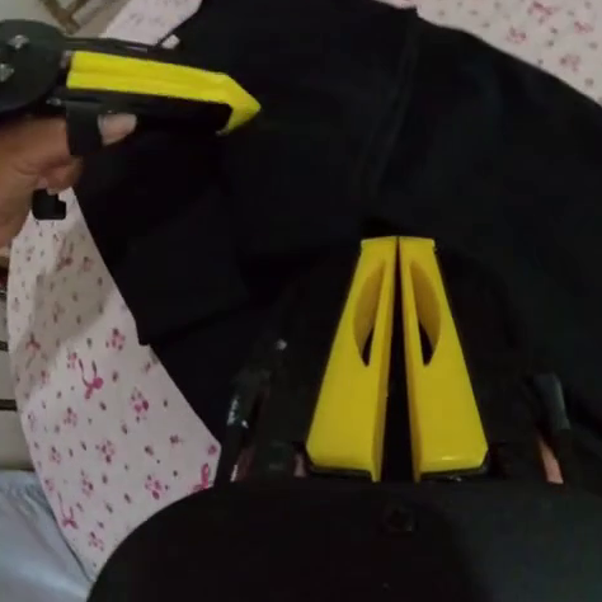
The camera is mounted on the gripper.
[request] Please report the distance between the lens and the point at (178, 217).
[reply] Roughly 23.4 cm.
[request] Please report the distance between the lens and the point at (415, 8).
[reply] Roughly 20.1 cm.
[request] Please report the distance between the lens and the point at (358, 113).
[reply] Roughly 19.3 cm.
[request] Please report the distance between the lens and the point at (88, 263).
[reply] Roughly 27.2 cm.
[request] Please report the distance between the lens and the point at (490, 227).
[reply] Roughly 15.6 cm.
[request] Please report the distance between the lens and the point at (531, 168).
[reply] Roughly 15.3 cm.
